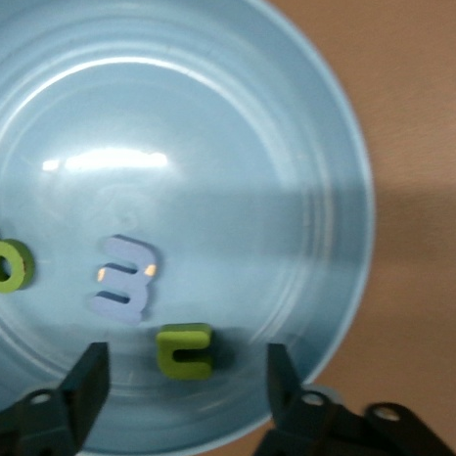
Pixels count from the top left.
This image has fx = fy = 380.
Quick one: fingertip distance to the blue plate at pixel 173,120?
109 mm, roughly.
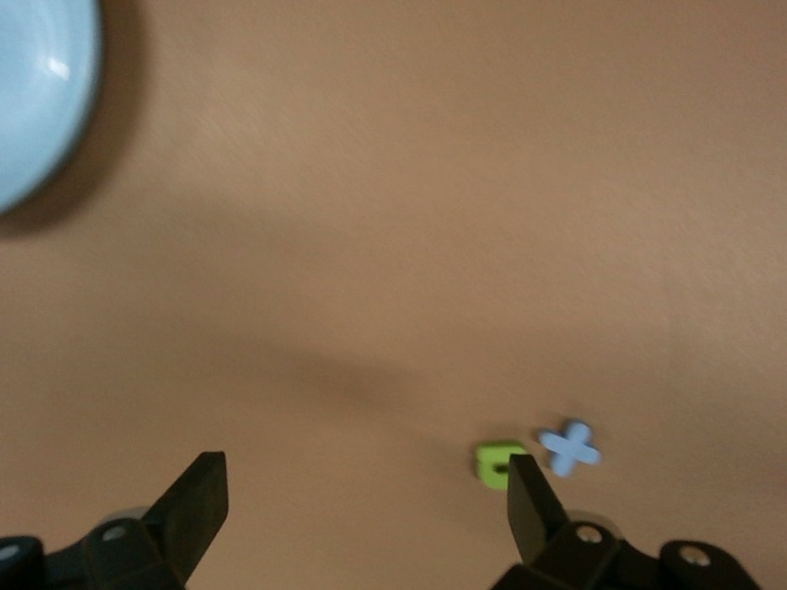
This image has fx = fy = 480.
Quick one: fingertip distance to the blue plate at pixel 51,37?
270 mm, roughly.
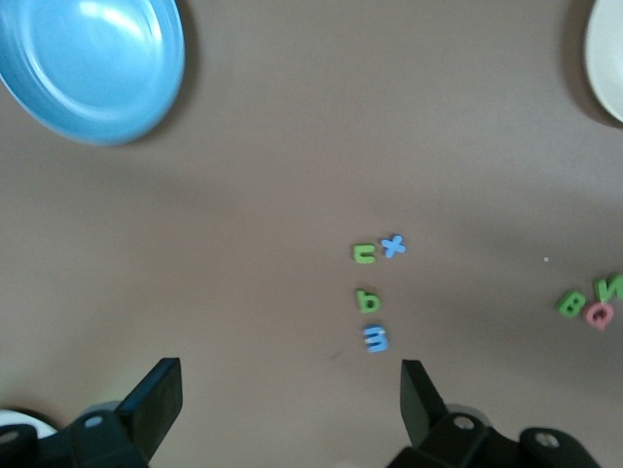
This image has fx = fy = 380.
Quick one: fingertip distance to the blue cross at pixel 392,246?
308 mm, roughly.
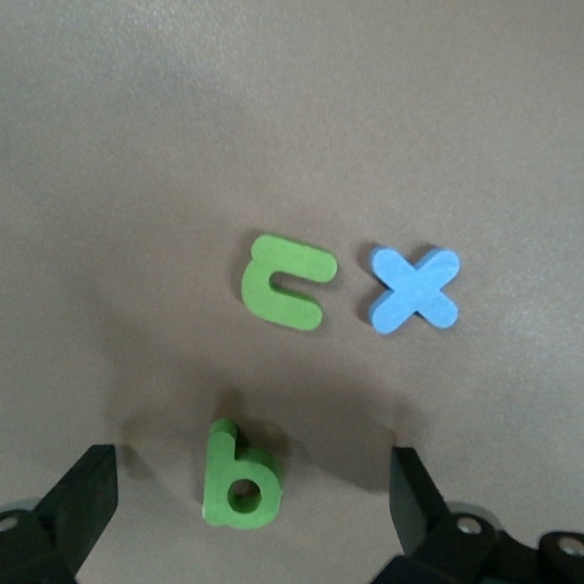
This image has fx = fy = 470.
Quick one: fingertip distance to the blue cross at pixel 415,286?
87 mm, roughly.
